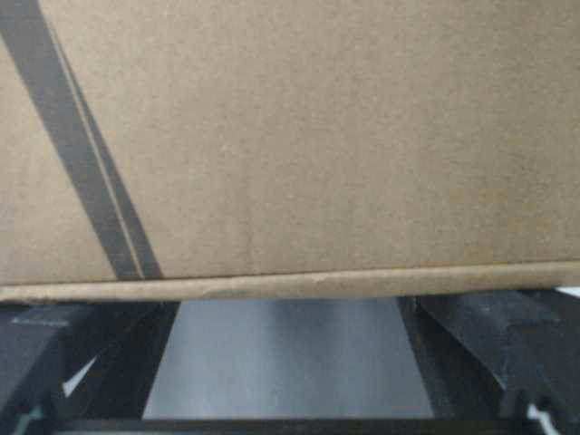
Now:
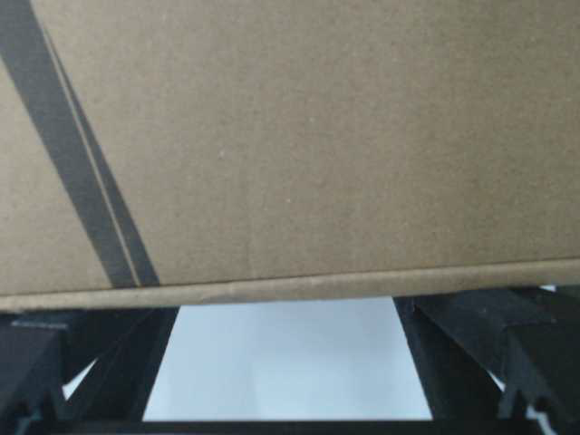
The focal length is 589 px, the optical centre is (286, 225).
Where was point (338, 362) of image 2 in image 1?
out of view
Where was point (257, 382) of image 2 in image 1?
out of view
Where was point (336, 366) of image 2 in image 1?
out of view
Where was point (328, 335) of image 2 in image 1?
out of view
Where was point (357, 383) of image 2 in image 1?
out of view
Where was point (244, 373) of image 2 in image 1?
out of view
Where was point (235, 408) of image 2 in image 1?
out of view
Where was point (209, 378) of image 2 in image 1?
out of view
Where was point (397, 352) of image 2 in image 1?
out of view
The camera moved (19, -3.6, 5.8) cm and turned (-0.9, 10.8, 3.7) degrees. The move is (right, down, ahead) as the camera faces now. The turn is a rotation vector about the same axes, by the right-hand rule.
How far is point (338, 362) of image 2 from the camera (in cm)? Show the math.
In image 1: out of view, so can't triangulate
Estimated depth: about 28.2 cm
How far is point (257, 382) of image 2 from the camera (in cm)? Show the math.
In image 1: out of view, so can't triangulate
Estimated depth: about 27.7 cm
